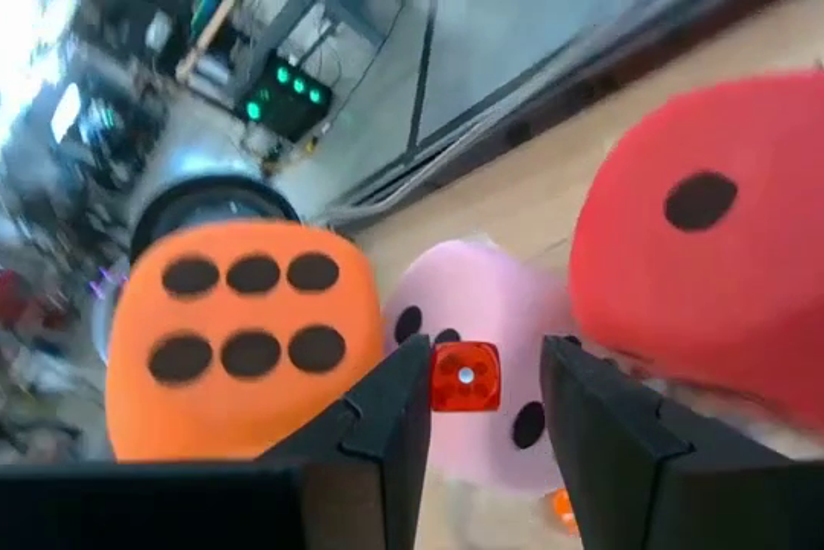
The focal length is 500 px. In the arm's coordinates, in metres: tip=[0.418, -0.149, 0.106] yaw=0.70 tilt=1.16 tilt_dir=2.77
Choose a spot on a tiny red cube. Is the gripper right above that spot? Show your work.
Tiny red cube: at (463, 376)
Where the gripper would land: (491, 357)
Offset right in the picture: about -0.002 m
Offset up in the picture: about -0.007 m
Picture right, in the arm's axes = (cos(yaw), sin(yaw)) = (cos(0.70), sin(0.70)) = (0.765, 0.644)
Picture up, in the arm's axes = (-sin(yaw), cos(yaw)) = (-0.644, 0.765)
Move = offset right * picture right + offset up * picture up = -0.002 * (0.765, 0.644) + (-0.007) * (-0.644, 0.765) = (0.003, -0.007) m
New position = tip + move = (0.418, -0.149) + (0.003, -0.007) = (0.421, -0.156) m
Length of the move = sqrt(0.003^2 + (-0.007)^2) = 0.008 m
Lined up (within 0.02 m)? 0.008 < 0.02, so yes
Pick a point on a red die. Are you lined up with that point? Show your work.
Red die: at (768, 260)
Where the gripper would land: (491, 357)
Offset right in the picture: about 0.050 m
Offset up in the picture: about 0.018 m
Picture right, in the arm's axes = (cos(yaw), sin(yaw)) = (cos(0.70), sin(0.70)) = (0.765, 0.644)
Picture up, in the arm's axes = (-sin(yaw), cos(yaw)) = (-0.644, 0.765)
Move = offset right * picture right + offset up * picture up = 0.050 * (0.765, 0.644) + 0.018 * (-0.644, 0.765) = (0.027, 0.046) m
New position = tip + move = (0.418, -0.149) + (0.027, 0.046) = (0.445, -0.103) m
Length of the move = sqrt(0.027^2 + 0.046^2) = 0.053 m
Lined up (within 0.02 m)? 0.053 >= 0.02, so no
